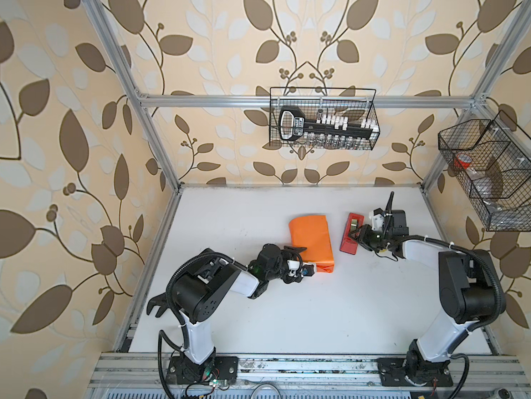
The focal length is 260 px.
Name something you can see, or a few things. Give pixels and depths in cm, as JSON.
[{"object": "red capped item in basket", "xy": [461, 159], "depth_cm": 89.3}, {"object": "metal ring", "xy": [251, 394], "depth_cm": 67.8}, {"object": "black socket tool set", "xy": [293, 125], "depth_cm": 85.8}, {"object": "red handled ratchet wrench", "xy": [503, 394], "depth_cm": 70.8}, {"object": "aluminium front rail", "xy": [109, 372], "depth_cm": 76.8}]
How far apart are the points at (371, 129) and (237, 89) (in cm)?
47.8
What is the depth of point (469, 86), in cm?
90.0
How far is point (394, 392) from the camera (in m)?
0.726
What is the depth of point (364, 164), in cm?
116.5
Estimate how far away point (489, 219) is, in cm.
65.6
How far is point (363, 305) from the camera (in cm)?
90.5
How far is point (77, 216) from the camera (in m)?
0.690
